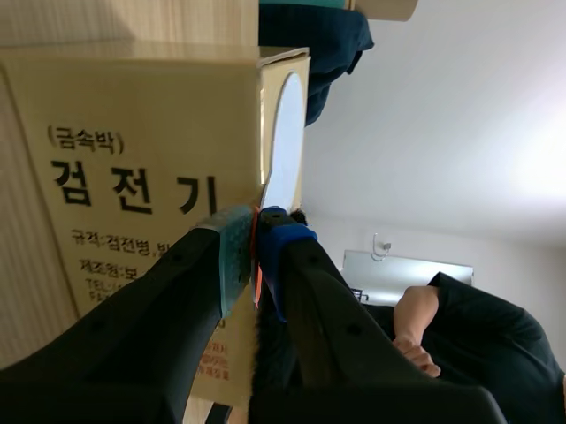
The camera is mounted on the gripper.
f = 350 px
Tell me the distance from the camera to point (95,26). In mm, please. Number only.
176
Depth reading at point (417,214)? In mm, please. Number only.
2248
How far is point (164,191) from where the picture was taken? In mm, please. Number only.
132
Is point (92,130) or is point (441,140) the farther one from the camera?
point (441,140)
Along the viewing direction, how far away is point (264,174)? In mm, please. Number only.
129
How much distance separates the camera from point (87,100)? In mm, please. Number only.
119
dist point (95,26) to point (417,214)? In mm, please. Number only.
2278
